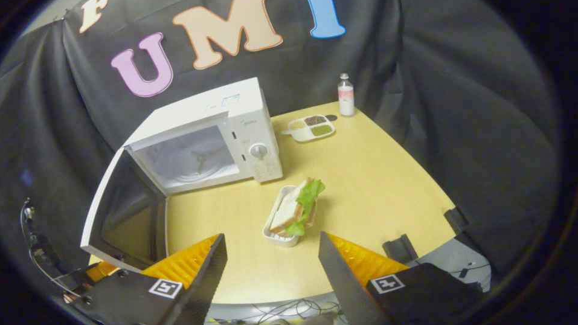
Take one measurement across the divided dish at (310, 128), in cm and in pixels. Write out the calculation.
Physical size ≈ 18.1 cm
Opposite edges: (287, 134), (332, 122)
Apparent size = √((332 − 287)² + (134 − 122)²) = 47 px
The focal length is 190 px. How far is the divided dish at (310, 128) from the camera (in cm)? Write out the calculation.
Depth = focal length × physical size / apparent size = 190 × 18.1 / 47 = 73.2 cm
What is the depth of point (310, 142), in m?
0.663
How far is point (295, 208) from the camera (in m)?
0.328
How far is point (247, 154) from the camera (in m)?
0.479
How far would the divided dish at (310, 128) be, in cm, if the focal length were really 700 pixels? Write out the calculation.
Depth = focal length × physical size / apparent size = 700 × 18.1 / 47 = 269.6 cm
